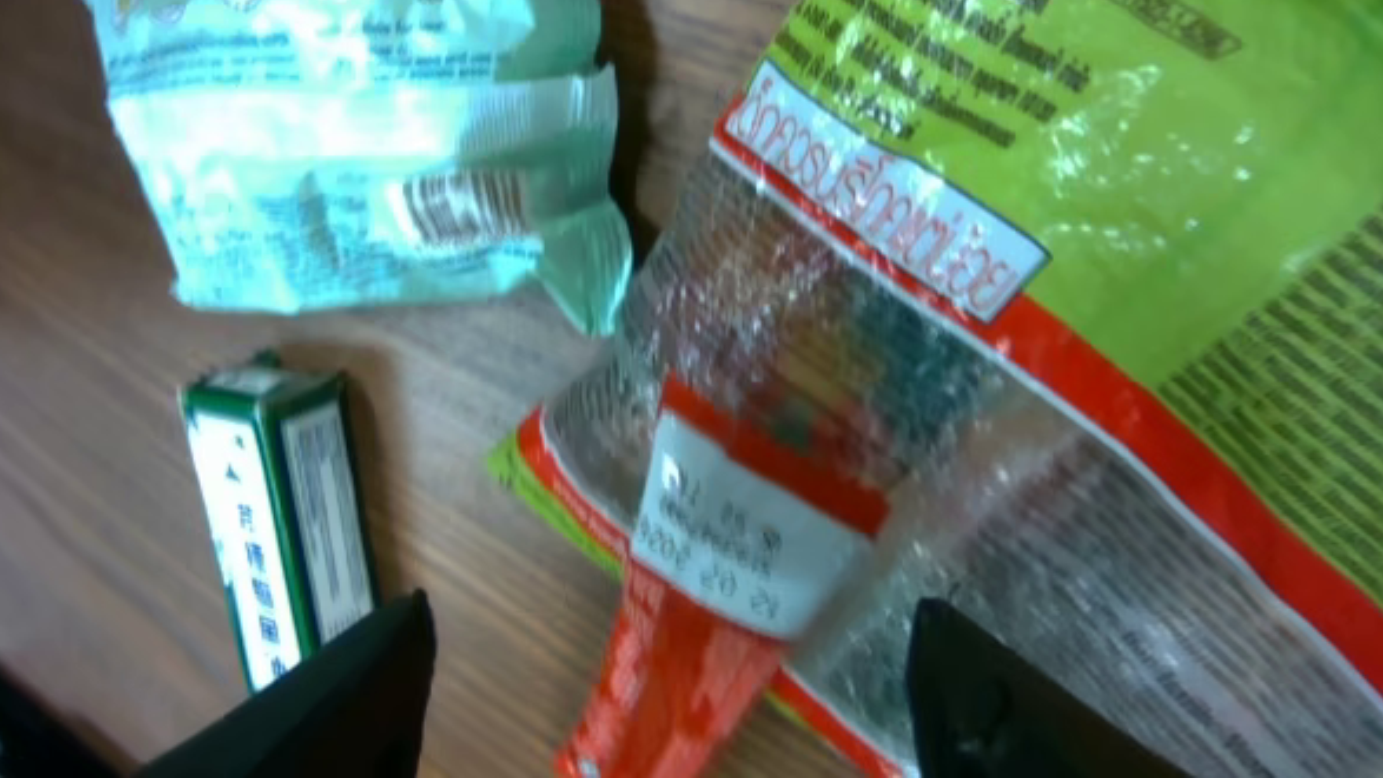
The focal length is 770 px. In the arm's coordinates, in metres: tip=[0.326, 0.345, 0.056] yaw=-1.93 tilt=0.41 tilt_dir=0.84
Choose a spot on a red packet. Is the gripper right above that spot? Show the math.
Red packet: pixel (757, 526)
Where the gripper would land: (729, 539)
Offset right in the picture ≈ 0.004 m
Offset up in the picture ≈ 0.003 m
Picture right, in the arm's axes = (cos(yaw), sin(yaw)) = (cos(-1.93), sin(-1.93)) = (-0.352, -0.936)
Picture up, in the arm's axes = (-sin(yaw), cos(yaw)) = (0.936, -0.352)
Move = offset right × picture right + offset up × picture up = 0.004 × (-0.352, -0.936) + 0.003 × (0.936, -0.352) = (0.001, -0.005) m
Target = tip + move = (0.326, 0.345) + (0.001, -0.005) = (0.327, 0.340) m
Length of the move = √(0.001² + (-0.005)²) = 0.005 m
Lined up (within 0.02 m)? 0.005 < 0.02, so yes
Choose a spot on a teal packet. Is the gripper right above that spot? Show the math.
Teal packet: pixel (364, 104)
Where the gripper would land: (729, 539)
Offset right in the picture ≈ -0.069 m
Offset up in the picture ≈ 0.064 m
Picture right, in the arm's axes = (cos(yaw), sin(yaw)) = (cos(-1.93), sin(-1.93)) = (-0.352, -0.936)
Picture up, in the arm's axes = (-sin(yaw), cos(yaw)) = (0.936, -0.352)
Move = offset right × picture right + offset up × picture up = -0.069 × (-0.352, -0.936) + 0.064 × (0.936, -0.352) = (0.084, 0.042) m
Target = tip + move = (0.326, 0.345) + (0.084, 0.042) = (0.410, 0.387) m
Length of the move = √(0.084² + 0.042²) = 0.094 m
Lined up (within 0.02 m)? 0.094 ≥ 0.02, so no
